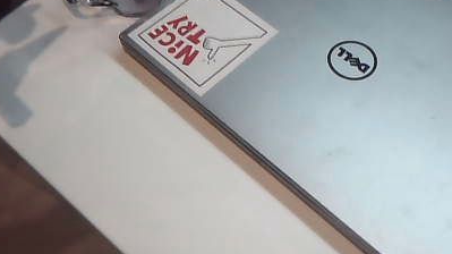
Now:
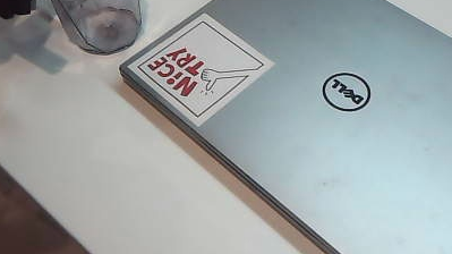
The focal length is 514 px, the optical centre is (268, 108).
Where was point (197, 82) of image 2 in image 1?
[199, 51]
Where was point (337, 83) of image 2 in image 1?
[342, 51]
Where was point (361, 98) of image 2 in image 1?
[368, 66]
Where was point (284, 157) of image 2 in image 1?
[289, 127]
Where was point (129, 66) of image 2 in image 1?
[129, 34]
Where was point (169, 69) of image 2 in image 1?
[170, 38]
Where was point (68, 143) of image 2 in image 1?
[69, 114]
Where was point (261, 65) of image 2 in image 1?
[264, 33]
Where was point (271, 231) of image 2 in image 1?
[276, 203]
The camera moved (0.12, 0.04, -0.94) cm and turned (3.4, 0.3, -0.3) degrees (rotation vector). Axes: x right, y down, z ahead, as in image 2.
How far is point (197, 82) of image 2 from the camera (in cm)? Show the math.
In image 1: (199, 51)
Lens distortion: small
Corrected for the turn = (199, 51) rotated by (-3.4, -0.3, 0.3) degrees = (197, 81)
Parallax in y = 81 − 82 = -1 px, too small to triangulate
Estimated depth ≈ 43.3 cm
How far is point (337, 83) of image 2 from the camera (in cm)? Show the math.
In image 1: (342, 51)
Lens distortion: small
Corrected for the turn = (342, 51) rotated by (-3.4, -0.3, 0.3) degrees = (339, 82)
Parallax in x = 339 − 337 = 2 px, too small to triangulate
Estimated depth ≈ 43.4 cm
